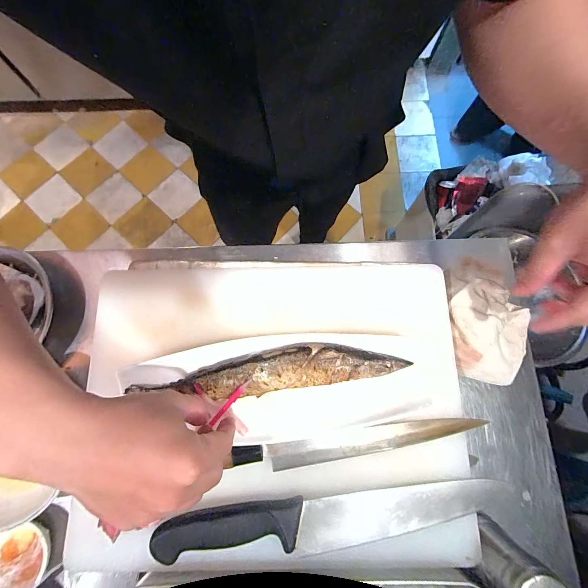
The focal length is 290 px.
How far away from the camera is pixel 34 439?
0.163 meters

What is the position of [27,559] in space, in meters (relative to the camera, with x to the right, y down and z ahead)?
(-0.270, 0.269, 0.290)

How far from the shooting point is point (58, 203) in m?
1.216

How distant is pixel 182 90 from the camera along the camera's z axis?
38.9 centimetres

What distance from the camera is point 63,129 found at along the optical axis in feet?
4.296

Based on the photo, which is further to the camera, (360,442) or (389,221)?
(389,221)

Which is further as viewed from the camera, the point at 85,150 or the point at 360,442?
the point at 85,150

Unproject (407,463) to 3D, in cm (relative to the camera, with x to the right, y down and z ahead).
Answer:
(11.3, 16.9, 28.4)

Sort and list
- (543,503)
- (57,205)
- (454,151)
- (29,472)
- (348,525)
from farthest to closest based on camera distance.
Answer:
(454,151), (57,205), (543,503), (348,525), (29,472)

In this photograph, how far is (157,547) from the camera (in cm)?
25.5

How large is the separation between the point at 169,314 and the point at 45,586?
0.303 meters

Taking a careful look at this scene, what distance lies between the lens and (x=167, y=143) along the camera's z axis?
48.40 inches

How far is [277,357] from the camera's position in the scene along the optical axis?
283mm

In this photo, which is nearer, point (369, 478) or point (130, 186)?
point (369, 478)

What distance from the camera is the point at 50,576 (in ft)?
0.978

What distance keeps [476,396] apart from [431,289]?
0.146 m

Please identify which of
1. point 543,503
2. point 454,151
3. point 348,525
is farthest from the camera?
point 454,151

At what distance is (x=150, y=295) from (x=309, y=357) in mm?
201

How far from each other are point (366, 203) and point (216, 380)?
1.166 metres

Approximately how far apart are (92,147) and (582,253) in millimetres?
1658

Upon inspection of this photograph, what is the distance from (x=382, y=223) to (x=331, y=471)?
113.8 centimetres

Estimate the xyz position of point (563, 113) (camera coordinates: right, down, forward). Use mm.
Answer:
(225, -150, 238)

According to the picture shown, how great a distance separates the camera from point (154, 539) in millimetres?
255
